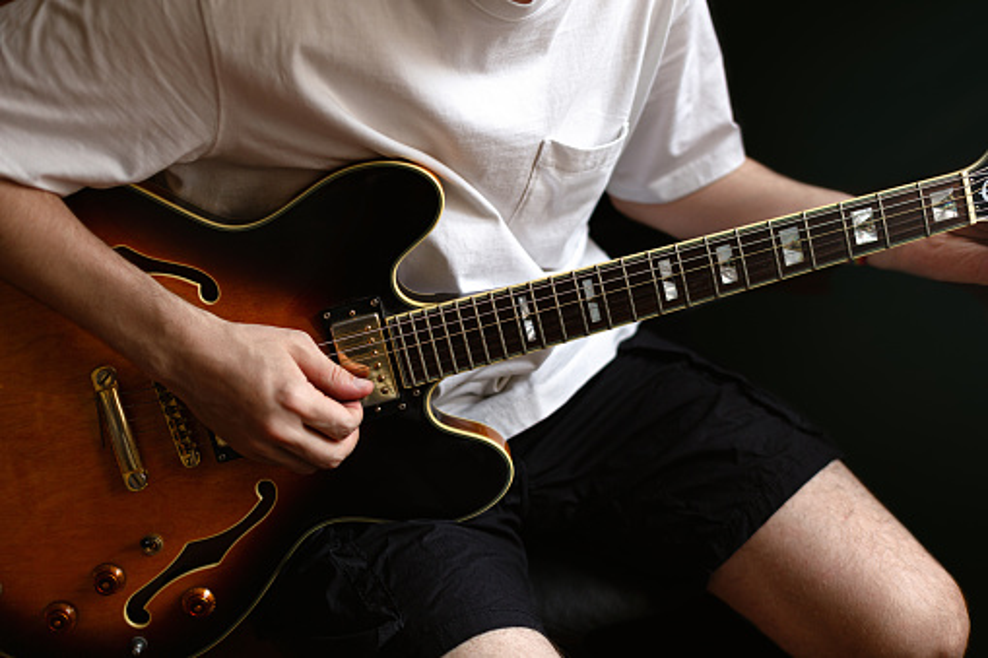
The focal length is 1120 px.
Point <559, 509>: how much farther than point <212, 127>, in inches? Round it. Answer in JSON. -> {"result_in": 7}
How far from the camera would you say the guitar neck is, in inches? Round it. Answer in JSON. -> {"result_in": 34}
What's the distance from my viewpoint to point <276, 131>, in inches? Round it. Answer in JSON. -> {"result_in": 33}
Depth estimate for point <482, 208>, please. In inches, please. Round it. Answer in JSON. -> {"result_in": 35}
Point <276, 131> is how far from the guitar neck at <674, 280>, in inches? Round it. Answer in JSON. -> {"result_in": 13}
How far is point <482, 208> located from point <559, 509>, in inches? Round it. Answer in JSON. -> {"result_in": 11}
